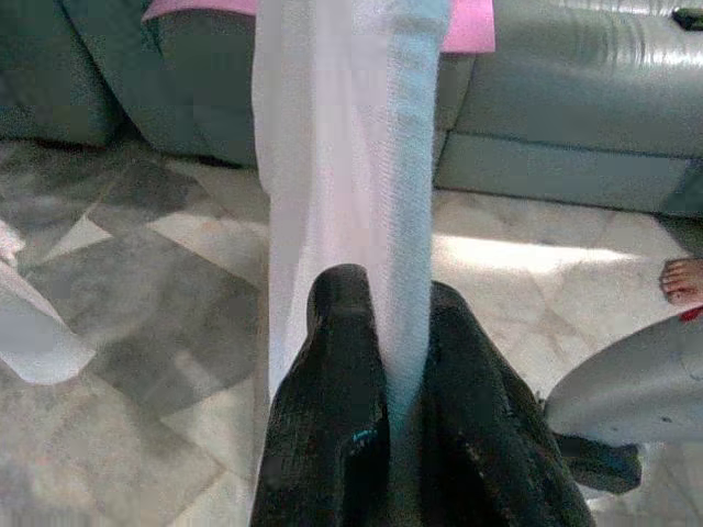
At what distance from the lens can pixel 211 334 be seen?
838 mm

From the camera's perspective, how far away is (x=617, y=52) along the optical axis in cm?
77.2

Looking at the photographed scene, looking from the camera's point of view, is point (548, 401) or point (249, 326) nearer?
point (548, 401)

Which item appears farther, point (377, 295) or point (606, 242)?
point (606, 242)

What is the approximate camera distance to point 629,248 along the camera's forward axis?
1.02m

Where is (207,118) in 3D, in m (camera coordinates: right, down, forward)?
(-0.307, -0.304, 0.924)

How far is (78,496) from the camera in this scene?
666 mm

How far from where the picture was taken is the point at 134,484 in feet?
2.23

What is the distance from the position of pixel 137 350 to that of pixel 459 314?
86.2 centimetres

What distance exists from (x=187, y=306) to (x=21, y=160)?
2.032ft

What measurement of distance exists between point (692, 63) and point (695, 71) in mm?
16

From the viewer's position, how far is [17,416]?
73.2cm

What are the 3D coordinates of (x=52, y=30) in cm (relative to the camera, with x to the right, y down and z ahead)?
(-58.2, -45.0, 84.9)

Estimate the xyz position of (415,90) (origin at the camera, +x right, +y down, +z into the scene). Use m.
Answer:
(0.009, -0.024, 0.062)

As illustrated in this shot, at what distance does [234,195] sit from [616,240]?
2.988ft

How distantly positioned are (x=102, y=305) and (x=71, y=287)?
0.08 meters

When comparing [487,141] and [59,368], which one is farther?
[487,141]

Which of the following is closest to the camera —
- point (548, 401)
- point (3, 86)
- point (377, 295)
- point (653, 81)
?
point (377, 295)

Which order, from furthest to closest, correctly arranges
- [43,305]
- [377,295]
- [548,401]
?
[43,305] → [548,401] → [377,295]

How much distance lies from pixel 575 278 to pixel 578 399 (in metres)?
0.66

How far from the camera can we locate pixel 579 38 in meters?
0.77

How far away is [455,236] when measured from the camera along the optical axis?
1016 mm

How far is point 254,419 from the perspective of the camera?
74.9cm
